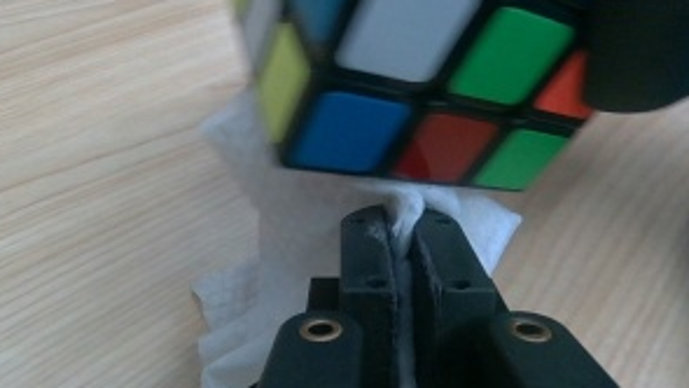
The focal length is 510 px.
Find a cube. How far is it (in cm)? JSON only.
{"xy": [414, 50], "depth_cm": 6.8}
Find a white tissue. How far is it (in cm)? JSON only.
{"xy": [237, 293], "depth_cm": 13.9}
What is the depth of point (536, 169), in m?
0.098
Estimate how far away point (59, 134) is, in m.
0.157
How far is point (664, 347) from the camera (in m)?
0.167
